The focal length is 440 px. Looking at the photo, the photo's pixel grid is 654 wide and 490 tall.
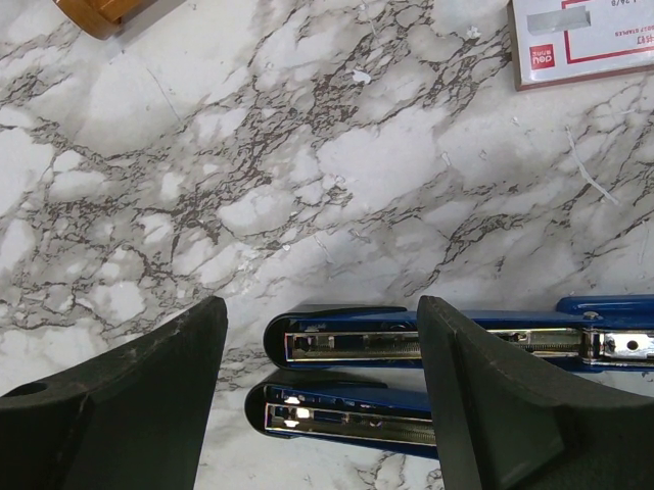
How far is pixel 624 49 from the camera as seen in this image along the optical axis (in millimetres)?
183

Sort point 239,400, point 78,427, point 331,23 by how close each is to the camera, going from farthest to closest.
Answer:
1. point 239,400
2. point 331,23
3. point 78,427

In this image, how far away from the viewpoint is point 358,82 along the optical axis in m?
0.214

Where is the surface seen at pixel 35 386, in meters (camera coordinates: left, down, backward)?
(0.052, 0.026, -0.081)

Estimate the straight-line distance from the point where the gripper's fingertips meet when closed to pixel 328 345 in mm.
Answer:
57

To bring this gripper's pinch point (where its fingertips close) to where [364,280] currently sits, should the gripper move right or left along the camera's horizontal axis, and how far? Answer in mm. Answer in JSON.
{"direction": "right", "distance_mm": 20}

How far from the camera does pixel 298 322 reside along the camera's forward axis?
20.6 cm

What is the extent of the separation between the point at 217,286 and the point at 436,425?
0.478 feet

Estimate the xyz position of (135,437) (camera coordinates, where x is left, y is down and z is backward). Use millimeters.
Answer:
(35, 36, -83)

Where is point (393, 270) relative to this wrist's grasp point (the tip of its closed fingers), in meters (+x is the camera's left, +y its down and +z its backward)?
(-0.034, -0.008, -0.069)

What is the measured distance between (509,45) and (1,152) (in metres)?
0.272

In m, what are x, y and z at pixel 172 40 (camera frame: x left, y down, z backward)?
(0.079, -0.104, -0.228)

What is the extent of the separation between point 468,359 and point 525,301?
0.436 feet

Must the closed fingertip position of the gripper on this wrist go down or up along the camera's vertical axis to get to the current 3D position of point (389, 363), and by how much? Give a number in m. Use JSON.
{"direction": "down", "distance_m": 0.032}

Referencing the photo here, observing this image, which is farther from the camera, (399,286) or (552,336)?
(399,286)

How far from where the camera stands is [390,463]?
0.227 meters

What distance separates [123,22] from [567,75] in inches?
8.53

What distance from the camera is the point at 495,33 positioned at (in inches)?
7.94

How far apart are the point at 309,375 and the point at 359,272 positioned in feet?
0.190

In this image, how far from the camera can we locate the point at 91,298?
0.814 ft

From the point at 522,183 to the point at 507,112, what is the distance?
1.33 inches

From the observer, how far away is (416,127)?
0.692ft

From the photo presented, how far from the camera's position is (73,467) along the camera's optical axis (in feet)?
0.208

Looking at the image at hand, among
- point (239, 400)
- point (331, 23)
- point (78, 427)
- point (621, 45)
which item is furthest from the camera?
point (239, 400)

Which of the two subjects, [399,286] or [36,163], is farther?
[36,163]

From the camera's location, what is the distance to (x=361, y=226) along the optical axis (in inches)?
8.64

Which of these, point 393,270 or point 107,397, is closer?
point 107,397
